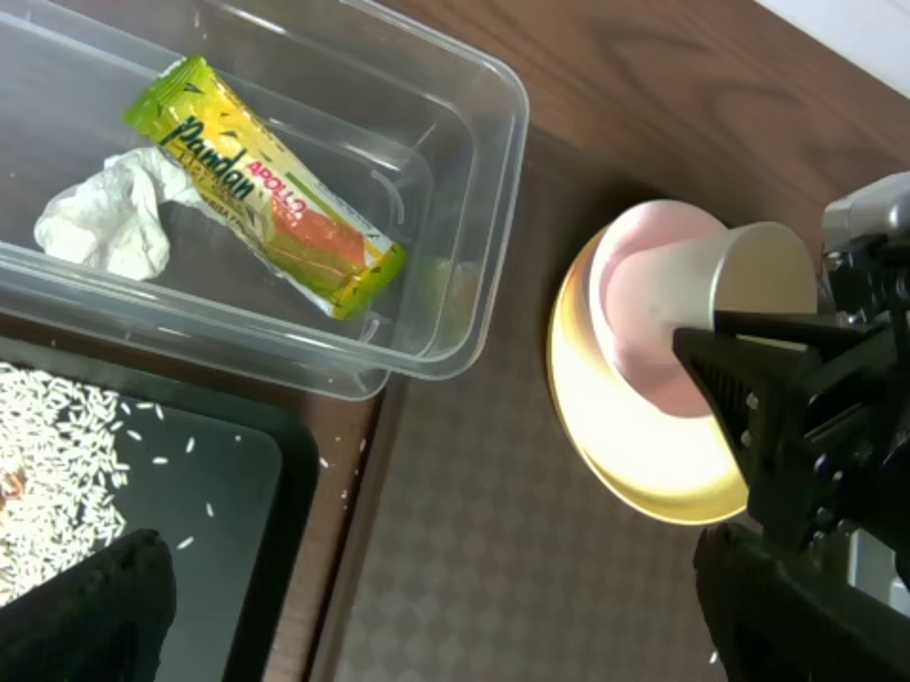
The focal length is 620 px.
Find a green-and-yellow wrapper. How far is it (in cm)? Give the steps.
Location: (268, 197)
Edges: (152, 83), (374, 293)
Size in the image = sqrt((374 - 152)^2 + (293 - 83)^2) = 306 px
Real size: about 13.3 cm
Depth = focal length * real size / size in the image = 620 * 13.3 / 306 = 26.9 cm
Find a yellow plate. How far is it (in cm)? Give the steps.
Location: (660, 457)
Edges: (560, 292), (699, 524)
Size in the image = sqrt((699 - 560)^2 + (524 - 292)^2) = 270 px
Real size: about 15.7 cm
Depth = focal length * real size / size in the image = 620 * 15.7 / 270 = 36.1 cm
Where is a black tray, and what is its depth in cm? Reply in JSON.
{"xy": [247, 472], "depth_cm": 28.7}
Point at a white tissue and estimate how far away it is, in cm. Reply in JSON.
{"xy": [99, 230], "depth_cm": 24.6}
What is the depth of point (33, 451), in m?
0.26
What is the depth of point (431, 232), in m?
0.31
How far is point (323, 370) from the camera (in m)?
0.30
